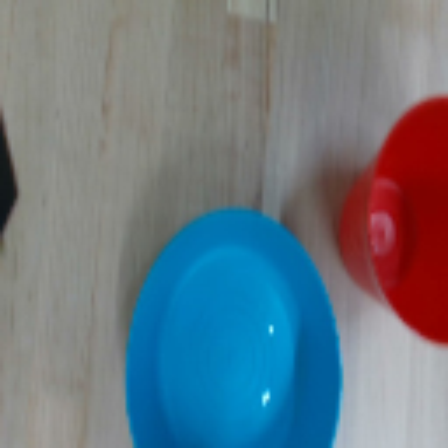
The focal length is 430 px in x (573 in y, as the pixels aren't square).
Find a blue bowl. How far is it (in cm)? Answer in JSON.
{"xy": [232, 341], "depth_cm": 27.3}
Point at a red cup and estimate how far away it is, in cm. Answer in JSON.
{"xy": [393, 229], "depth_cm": 27.9}
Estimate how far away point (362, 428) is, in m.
0.270
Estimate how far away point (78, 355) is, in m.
0.278
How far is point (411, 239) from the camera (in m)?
0.275
